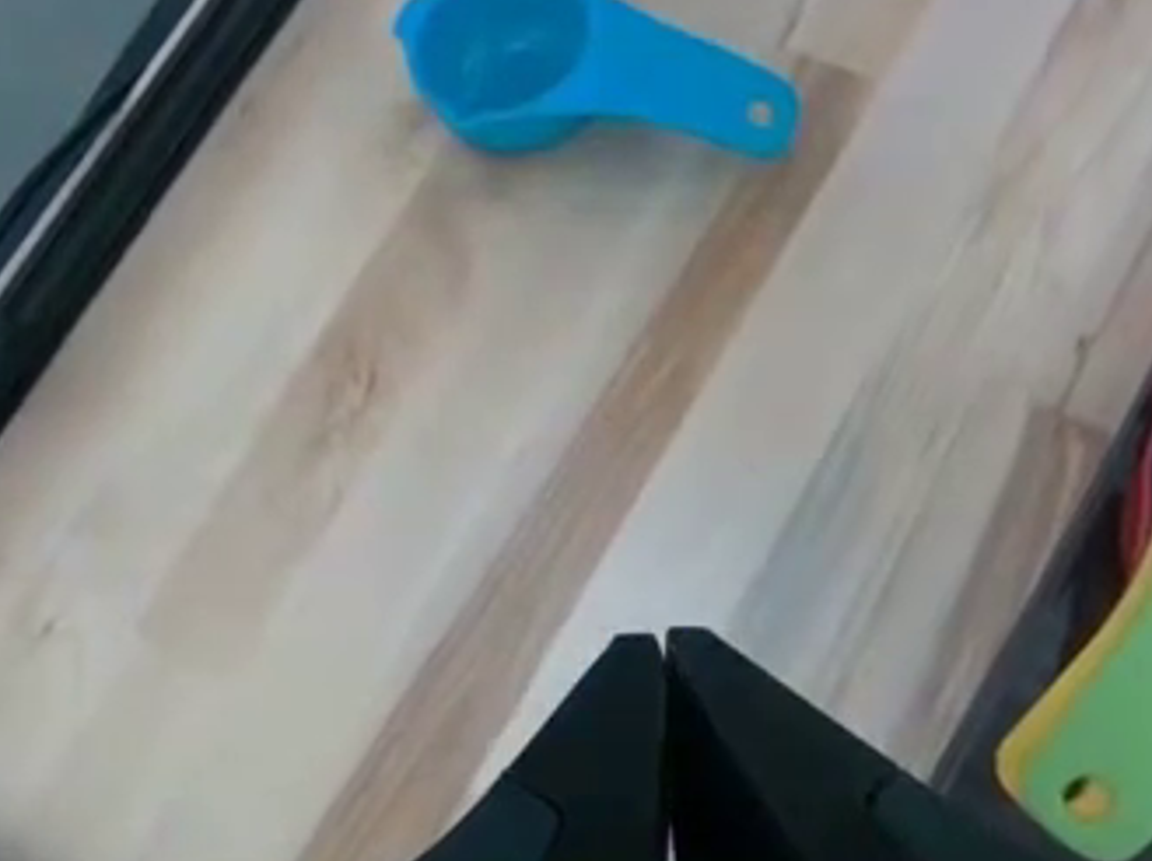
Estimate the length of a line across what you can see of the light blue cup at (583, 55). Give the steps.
Actual size ~ 11.9 cm
Edges: (403, 51), (750, 60)
Size in pixels = sqrt((750 - 403)**2 + (60 - 51)**2) = 347 px
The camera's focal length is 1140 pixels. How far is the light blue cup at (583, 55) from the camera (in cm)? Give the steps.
Depth = focal length * actual size / size in pixels = 1140 * 11.9 / 347 = 39.1 cm
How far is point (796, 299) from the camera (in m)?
0.368
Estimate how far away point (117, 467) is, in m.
0.406
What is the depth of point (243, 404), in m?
0.402
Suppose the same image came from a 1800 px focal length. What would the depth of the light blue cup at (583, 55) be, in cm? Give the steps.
Depth = focal length * actual size / size in pixels = 1800 * 11.9 / 347 = 61.7 cm
